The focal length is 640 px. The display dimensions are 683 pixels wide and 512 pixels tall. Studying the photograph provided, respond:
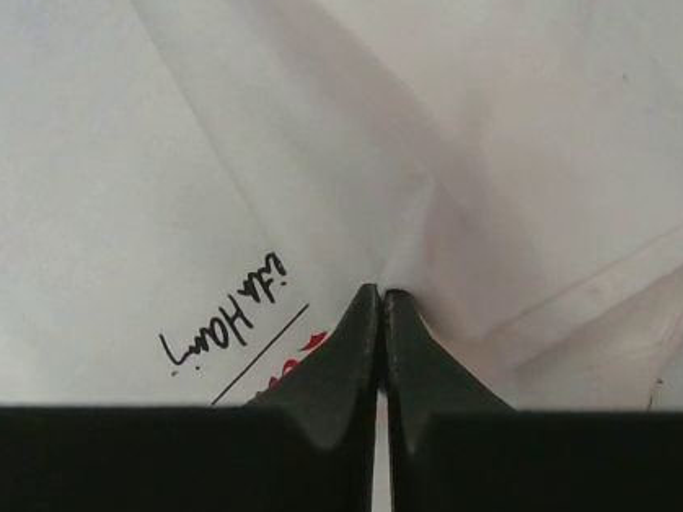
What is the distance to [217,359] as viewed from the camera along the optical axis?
217 mm

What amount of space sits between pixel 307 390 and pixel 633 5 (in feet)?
0.523

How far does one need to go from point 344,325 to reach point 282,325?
0.320 ft

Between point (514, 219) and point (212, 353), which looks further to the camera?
point (212, 353)

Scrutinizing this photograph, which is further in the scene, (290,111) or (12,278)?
(12,278)

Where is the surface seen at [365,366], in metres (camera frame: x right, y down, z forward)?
(0.004, 0.017, 0.098)

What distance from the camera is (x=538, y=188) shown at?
0.192m

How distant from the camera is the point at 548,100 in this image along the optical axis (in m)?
0.188

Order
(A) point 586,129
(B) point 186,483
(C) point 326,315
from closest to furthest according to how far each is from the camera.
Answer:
(B) point 186,483 → (A) point 586,129 → (C) point 326,315

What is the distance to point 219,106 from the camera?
199mm

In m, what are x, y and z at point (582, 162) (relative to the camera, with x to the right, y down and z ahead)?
(0.074, -0.028, 0.189)

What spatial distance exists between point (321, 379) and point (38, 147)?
162 millimetres

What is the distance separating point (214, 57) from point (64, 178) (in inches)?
2.53

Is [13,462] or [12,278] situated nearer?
[13,462]

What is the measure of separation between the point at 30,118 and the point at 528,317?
0.171m

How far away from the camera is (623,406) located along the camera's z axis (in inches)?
7.98

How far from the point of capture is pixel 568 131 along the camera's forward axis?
0.188 metres

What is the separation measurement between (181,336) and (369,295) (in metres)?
0.102

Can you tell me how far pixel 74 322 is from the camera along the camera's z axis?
8.72 inches

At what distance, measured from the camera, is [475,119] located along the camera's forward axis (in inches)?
7.54

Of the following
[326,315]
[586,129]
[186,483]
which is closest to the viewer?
[186,483]

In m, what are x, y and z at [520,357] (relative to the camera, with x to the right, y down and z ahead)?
(0.057, 0.032, 0.201)

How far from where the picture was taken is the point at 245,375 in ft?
0.712
